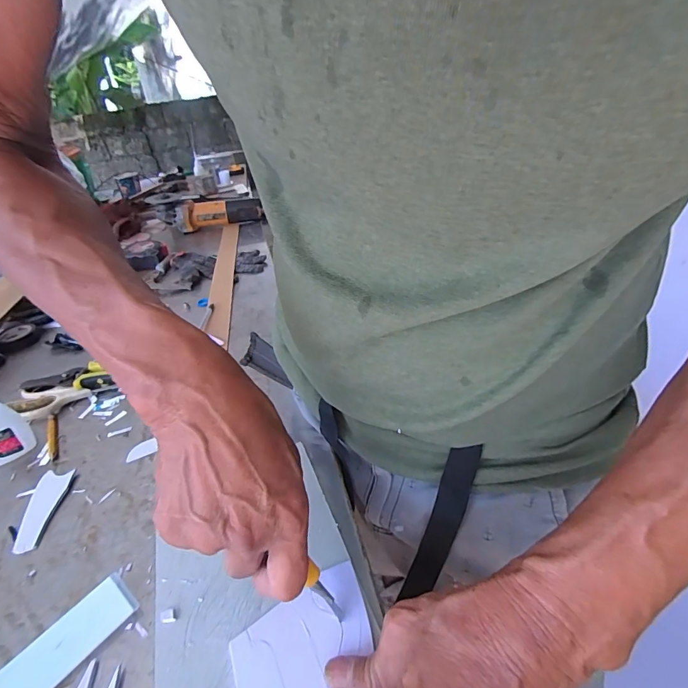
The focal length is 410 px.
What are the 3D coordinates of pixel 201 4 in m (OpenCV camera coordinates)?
(-0.059, -0.140, 0.169)

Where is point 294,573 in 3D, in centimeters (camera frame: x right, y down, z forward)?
(-2.8, 12.8, 22.9)

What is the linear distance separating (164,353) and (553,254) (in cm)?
19.9

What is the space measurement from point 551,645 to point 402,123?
0.232 meters

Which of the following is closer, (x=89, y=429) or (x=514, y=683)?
(x=514, y=683)

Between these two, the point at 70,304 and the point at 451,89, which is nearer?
the point at 451,89

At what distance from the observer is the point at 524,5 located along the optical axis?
0.125 m

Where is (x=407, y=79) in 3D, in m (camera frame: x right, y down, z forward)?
(0.022, -0.094, 0.148)

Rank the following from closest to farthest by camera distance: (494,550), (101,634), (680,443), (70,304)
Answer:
(680,443) → (70,304) → (101,634) → (494,550)

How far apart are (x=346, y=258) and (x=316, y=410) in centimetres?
16.8

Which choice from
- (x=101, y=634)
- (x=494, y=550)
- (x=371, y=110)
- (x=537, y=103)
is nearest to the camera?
(x=537, y=103)

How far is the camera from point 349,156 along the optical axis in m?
0.184

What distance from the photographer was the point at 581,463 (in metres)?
0.313

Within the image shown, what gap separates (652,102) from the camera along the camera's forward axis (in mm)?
134

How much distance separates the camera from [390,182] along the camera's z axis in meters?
0.185

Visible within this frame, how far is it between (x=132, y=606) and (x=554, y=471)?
0.319m

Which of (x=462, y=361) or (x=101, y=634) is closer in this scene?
(x=462, y=361)

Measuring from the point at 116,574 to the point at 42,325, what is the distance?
1.687ft

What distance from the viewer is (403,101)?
155 mm

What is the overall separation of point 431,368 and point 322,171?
123mm

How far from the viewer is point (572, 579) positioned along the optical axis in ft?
0.632

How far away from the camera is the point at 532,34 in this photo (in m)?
0.129

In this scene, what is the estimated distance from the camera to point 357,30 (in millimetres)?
144
